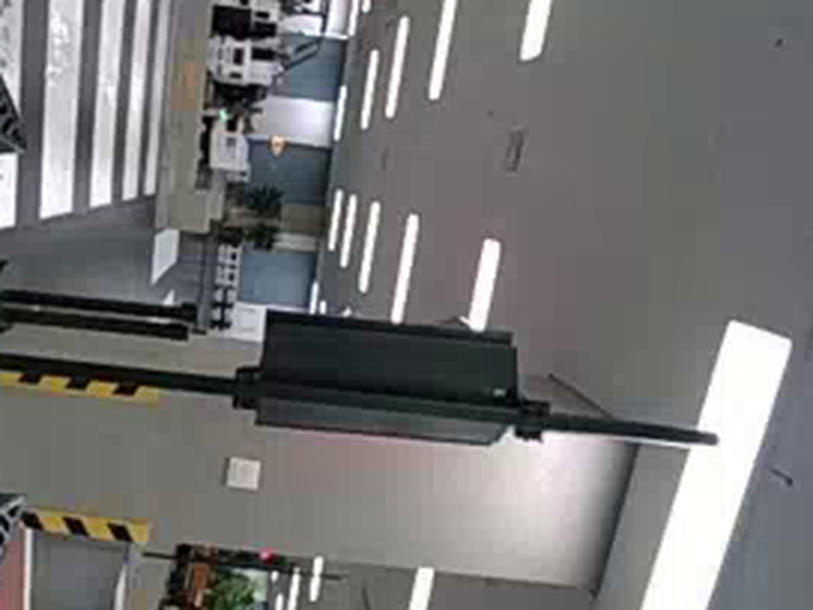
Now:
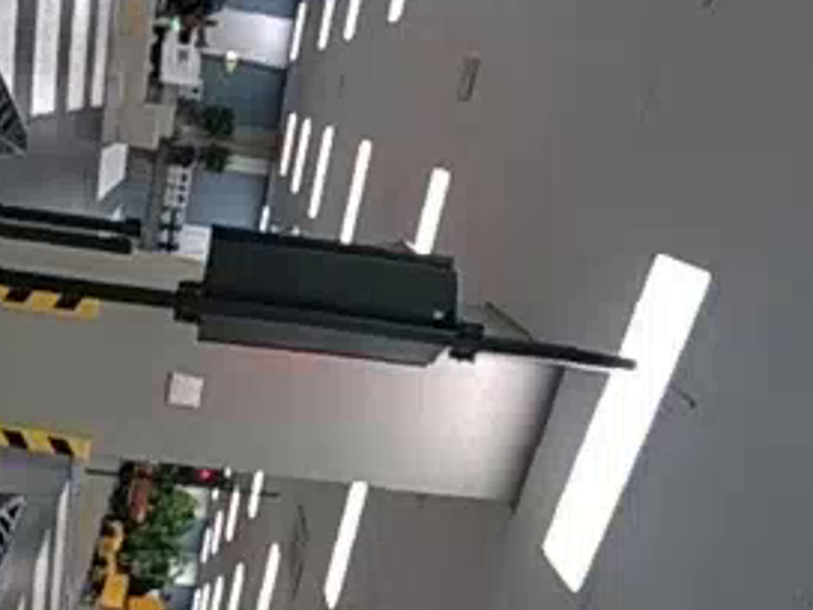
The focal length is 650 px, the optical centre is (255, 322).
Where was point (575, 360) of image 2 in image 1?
[650, 436]
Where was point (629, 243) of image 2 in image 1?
[696, 311]
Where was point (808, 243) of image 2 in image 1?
out of view
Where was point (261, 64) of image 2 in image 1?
[307, 145]
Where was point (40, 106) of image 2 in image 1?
[97, 197]
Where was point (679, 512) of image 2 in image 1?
[787, 603]
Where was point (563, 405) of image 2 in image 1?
[641, 484]
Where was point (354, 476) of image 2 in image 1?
[419, 562]
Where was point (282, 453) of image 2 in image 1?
[342, 536]
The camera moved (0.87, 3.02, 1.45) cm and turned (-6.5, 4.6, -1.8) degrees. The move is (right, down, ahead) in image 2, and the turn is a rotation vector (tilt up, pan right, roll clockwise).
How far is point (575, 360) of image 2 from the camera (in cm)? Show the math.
In image 1: (650, 436)
Lens distortion: small
Without the rotation = (650, 436) rotated by (6.5, -4.6, 1.8) degrees = (575, 369)
Disparity in y = 369 - 360 = 9 px, too small to triangulate
Depth by eye ≈ 175.5 cm
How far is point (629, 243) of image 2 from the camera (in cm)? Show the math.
In image 1: (696, 311)
Lens distortion: small
Without the rotation = (696, 311) rotated by (6.5, -4.6, 1.8) degrees = (628, 252)
Disparity in y = 252 - 243 = 9 px, too small to triangulate
Depth by eye ≈ 230.6 cm
